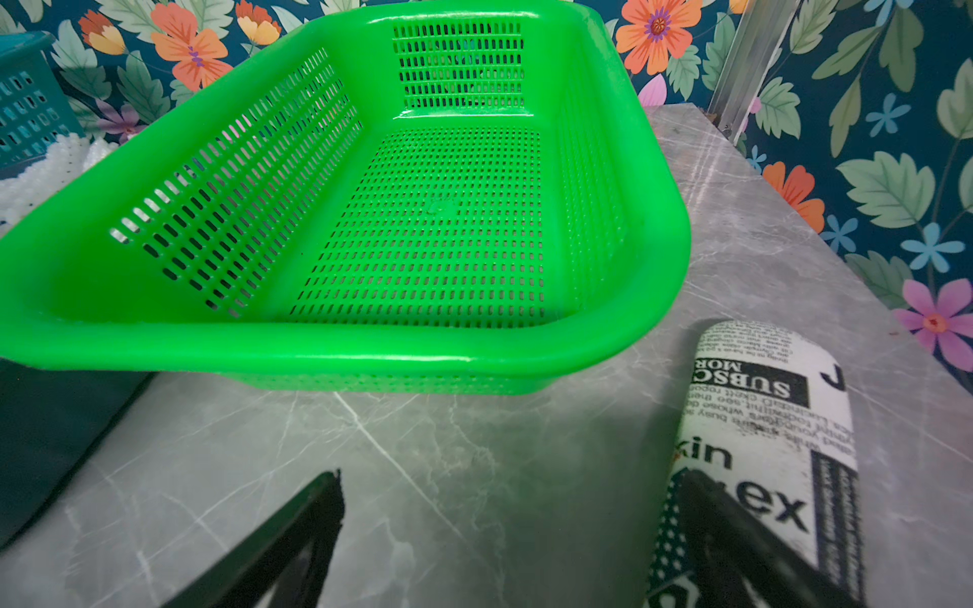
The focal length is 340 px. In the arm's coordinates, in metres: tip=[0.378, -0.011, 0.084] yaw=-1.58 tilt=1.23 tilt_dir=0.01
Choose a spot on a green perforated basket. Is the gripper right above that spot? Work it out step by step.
Green perforated basket: pixel (403, 212)
Where the gripper would land: (513, 547)
Offset right in the picture ≈ -0.090 m
Offset up in the picture ≈ 0.219 m
Picture right, in the arm's axes = (cos(yaw), sin(yaw)) = (cos(-1.58), sin(-1.58)) = (-0.009, -1.000)
Picture up, in the arm's axes = (-sin(yaw), cos(yaw)) = (1.000, -0.009)
Move = offset right × picture right + offset up × picture up = -0.090 × (-0.009, -1.000) + 0.219 × (1.000, -0.009) = (0.220, 0.088) m
Target = tip + move = (0.378, -0.011) + (0.220, 0.088) = (0.598, 0.077) m
Distance to move = √(0.220² + 0.088²) = 0.237 m
Lined up (within 0.02 m)? 0.237 ≥ 0.02, so no
